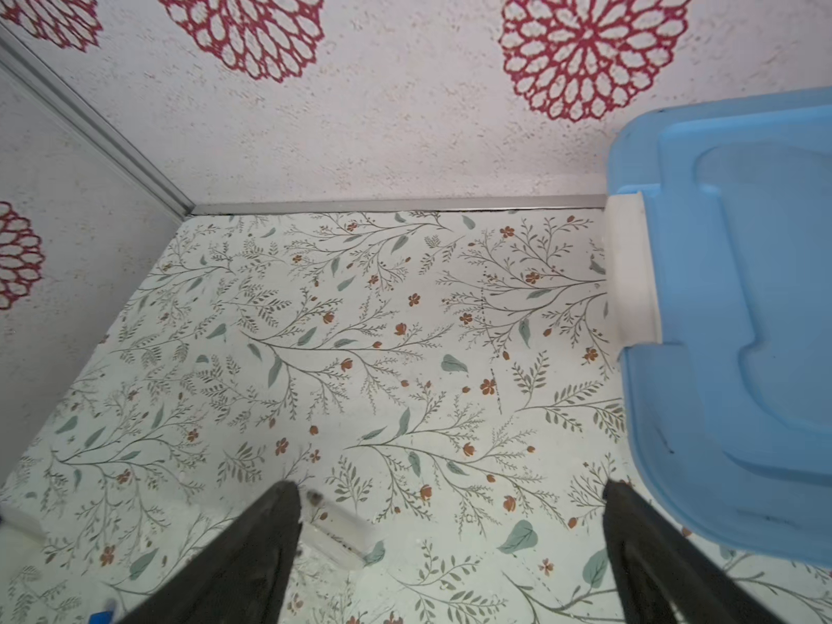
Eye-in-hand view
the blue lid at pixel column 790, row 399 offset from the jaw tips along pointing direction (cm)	5
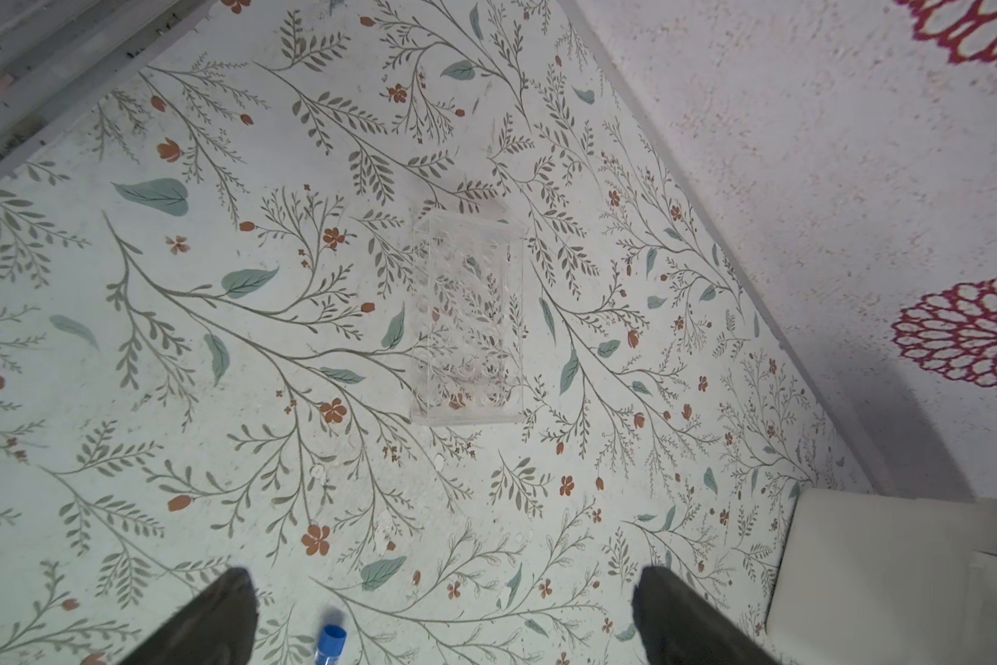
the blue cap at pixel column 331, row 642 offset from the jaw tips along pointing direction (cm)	9
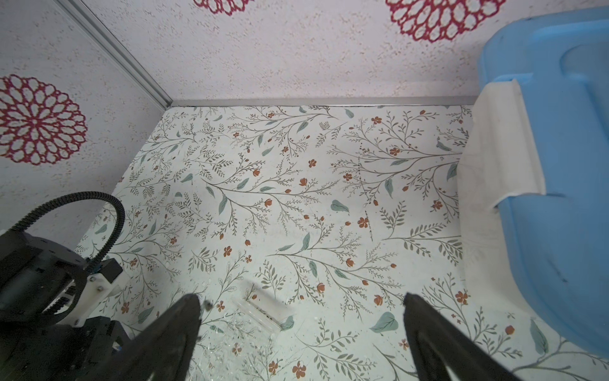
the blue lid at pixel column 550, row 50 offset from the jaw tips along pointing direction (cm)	13
